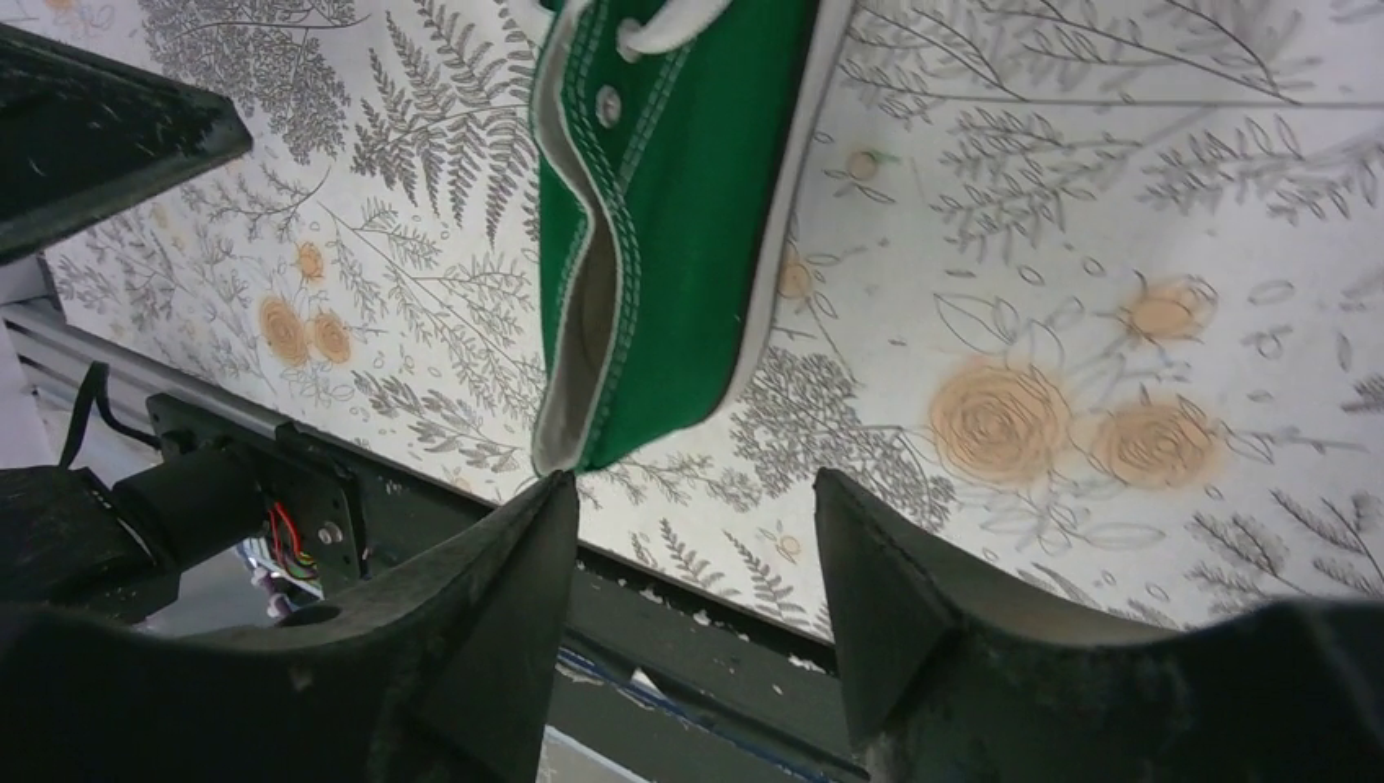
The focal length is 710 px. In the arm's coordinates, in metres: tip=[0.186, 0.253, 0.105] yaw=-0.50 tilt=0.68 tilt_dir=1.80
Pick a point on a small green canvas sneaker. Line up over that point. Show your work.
Small green canvas sneaker: pixel (679, 82)
Going straight down, the gripper lands at: (845, 351)
Error right in the image ~ -0.032 m
Error up in the image ~ 0.079 m
Image right, in the arm's axes = (cos(yaw), sin(yaw)) = (cos(-0.50), sin(-0.50)) = (0.878, -0.479)
Image up, in the arm's axes = (-sin(yaw), cos(yaw)) = (0.479, 0.878)
Move = error right * image right + error up * image up = -0.032 * (0.878, -0.479) + 0.079 * (0.479, 0.878) = (0.010, 0.085) m
Goal = tip + move = (0.186, 0.253) + (0.010, 0.085) = (0.196, 0.338) m
Length of the move = sqrt(0.010**2 + 0.085**2) = 0.086 m
Lined up before the move (within 0.02 m)? 0.086 >= 0.02, so no
